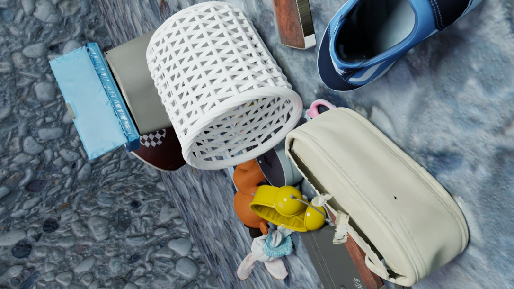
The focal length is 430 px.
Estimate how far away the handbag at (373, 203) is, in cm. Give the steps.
Endpoints: (302, 125), (443, 265)
True span: about 24.1 cm
Span in the image = sqrt((443 - 302)^2 + (265 - 125)^2) = 199 px
Depth = focal length * true span / span in the image = 430 * 24.1 / 199 = 52.1 cm
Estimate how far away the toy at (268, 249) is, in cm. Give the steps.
Endpoints: (236, 272), (288, 273)
True span: about 12.1 cm
Span in the image = sqrt((288 - 236)^2 + (273 - 272)^2) = 52 px
Depth = focal length * true span / span in the image = 430 * 12.1 / 52 = 100.1 cm
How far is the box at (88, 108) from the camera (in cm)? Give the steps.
Endpoints: (85, 44), (131, 150)
True span: about 23.8 cm
Span in the image = sqrt((131 - 85)^2 + (150 - 44)^2) = 116 px
Depth = focal length * true span / span in the image = 430 * 23.8 / 116 = 88.2 cm
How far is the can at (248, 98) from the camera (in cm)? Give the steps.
Endpoints: (222, 100), (270, 100)
True span: about 9.2 cm
Span in the image = 270 - 222 = 48 px
Depth = focal length * true span / span in the image = 430 * 9.2 / 48 = 82.4 cm
